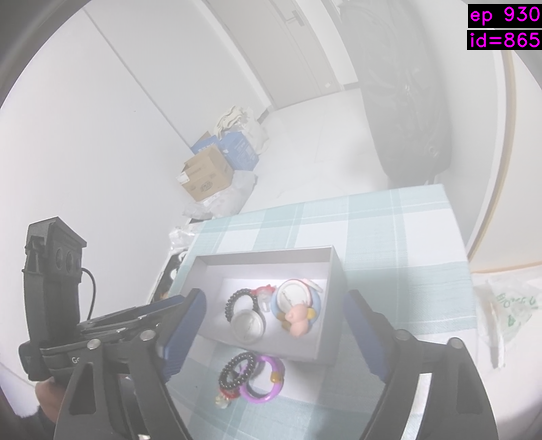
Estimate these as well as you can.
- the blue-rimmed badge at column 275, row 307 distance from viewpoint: 222 millimetres
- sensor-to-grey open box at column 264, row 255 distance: 215 millimetres
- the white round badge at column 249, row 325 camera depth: 221 millimetres
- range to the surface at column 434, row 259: 171 millimetres
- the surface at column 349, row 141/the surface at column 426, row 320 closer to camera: the surface at column 426, row 320
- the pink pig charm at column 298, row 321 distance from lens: 184 millimetres
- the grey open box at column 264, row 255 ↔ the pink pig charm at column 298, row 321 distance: 75 millimetres
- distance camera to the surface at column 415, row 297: 162 millimetres
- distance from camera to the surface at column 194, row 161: 1121 millimetres
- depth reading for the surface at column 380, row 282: 191 millimetres
